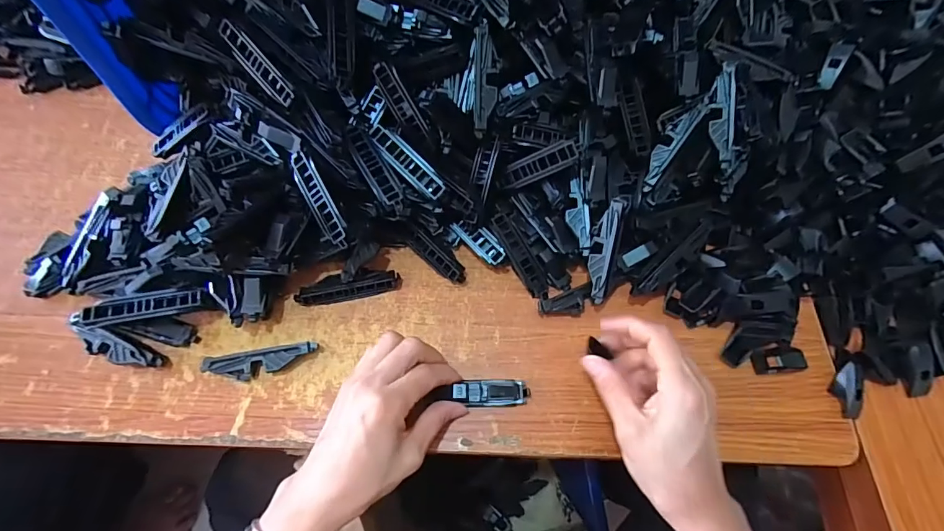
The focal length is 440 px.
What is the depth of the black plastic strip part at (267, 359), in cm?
33.0
